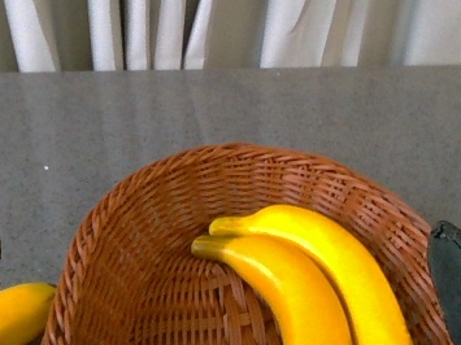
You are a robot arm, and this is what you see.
Which way should the wicker basket seen at 159,336 slide to reach the farther side edge of the photo, right or left?
[1] right [2] left
1

Hit the wicker basket seen at 159,336 from its right side, as seen in the image: would it move toward the picture's middle?
[1] yes [2] no
2

